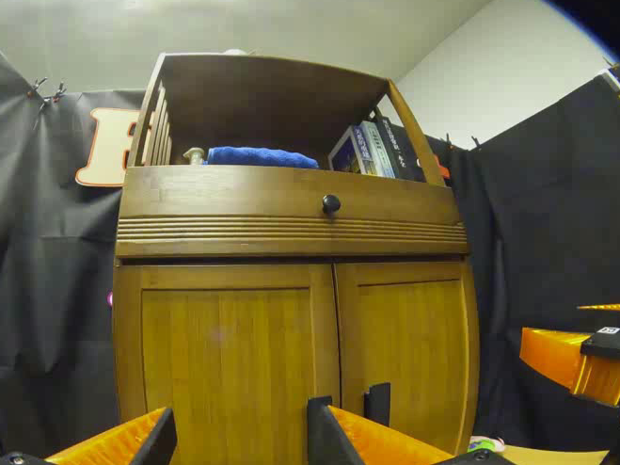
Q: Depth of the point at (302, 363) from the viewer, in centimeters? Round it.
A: ~34 centimeters
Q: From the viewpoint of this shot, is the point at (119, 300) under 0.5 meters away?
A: yes
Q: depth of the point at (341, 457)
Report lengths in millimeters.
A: ~92 millimeters
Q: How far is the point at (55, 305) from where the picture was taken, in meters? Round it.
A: ~0.52 meters
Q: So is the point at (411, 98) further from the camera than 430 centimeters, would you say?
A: no
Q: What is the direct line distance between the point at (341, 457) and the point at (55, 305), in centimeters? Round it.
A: ~77 centimeters
